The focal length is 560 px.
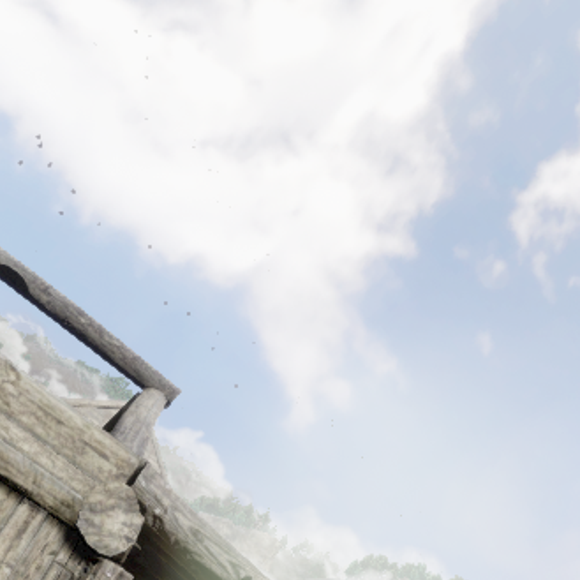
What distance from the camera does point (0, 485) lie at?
469 cm

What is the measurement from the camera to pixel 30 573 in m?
4.47

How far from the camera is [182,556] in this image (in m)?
5.06

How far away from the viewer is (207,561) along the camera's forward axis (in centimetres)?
508

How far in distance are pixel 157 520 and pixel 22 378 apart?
5.78ft

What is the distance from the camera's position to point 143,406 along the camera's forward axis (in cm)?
851

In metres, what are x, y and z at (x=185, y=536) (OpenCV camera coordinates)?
(-0.94, 2.30, 5.06)

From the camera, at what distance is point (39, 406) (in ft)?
16.7

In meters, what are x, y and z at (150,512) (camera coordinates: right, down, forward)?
(-1.25, 2.05, 5.04)

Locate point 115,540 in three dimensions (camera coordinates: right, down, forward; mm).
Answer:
(-1474, 2167, 4737)

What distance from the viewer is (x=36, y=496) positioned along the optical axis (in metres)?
4.68

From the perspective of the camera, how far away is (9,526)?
4535mm

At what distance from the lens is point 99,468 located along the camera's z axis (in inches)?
199
